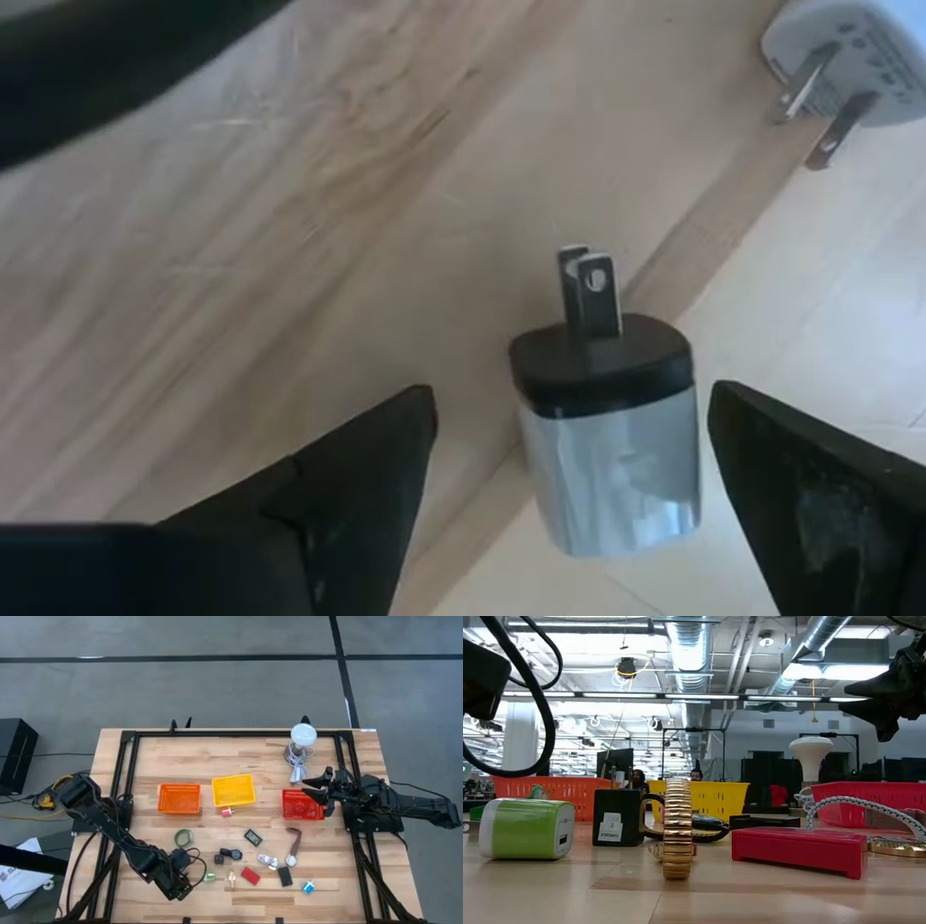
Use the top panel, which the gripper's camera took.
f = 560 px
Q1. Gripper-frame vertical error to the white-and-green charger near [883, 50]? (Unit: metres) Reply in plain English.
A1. Estimate: 0.066 m up.

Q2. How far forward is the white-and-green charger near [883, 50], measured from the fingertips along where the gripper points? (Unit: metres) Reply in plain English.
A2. It's 0.008 m.

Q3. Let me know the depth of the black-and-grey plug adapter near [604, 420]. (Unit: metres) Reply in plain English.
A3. That's 0.086 m.

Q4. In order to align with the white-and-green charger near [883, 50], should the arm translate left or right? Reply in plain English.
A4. That's right.

